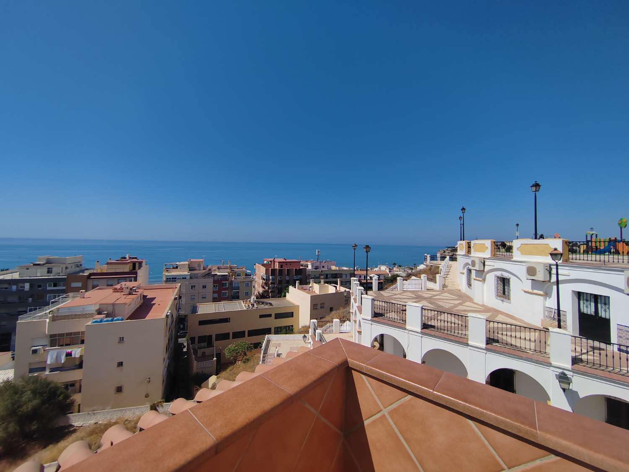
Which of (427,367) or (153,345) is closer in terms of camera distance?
(427,367)

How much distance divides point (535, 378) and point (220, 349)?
87.7 ft

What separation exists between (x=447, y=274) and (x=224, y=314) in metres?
21.7

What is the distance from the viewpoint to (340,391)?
1554 mm

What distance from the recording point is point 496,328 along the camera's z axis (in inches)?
302

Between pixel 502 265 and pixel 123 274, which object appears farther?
pixel 123 274

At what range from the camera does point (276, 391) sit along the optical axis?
1.25 metres

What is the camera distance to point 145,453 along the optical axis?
0.84 meters

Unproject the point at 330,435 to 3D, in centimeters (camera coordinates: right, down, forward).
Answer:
(10, 119, 149)

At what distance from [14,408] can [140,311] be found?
8115mm

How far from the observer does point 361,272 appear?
52.0m

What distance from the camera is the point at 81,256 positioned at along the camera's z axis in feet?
130

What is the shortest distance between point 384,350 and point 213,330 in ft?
70.1

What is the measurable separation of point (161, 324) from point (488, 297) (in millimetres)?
18933

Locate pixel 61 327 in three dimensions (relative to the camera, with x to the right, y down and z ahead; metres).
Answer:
(-15.85, 5.71, 15.70)

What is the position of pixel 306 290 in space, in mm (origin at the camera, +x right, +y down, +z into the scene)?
(-1030, 6867, 31625)

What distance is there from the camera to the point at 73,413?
14.5m

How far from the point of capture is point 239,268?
51.2 m

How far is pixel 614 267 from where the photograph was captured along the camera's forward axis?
6141 millimetres

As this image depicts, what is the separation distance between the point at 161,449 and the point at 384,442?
1.19 meters

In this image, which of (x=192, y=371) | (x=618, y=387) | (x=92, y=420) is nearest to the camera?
(x=618, y=387)

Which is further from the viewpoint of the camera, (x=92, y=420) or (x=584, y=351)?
(x=92, y=420)

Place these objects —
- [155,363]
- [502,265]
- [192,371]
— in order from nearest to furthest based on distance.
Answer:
1. [502,265]
2. [155,363]
3. [192,371]
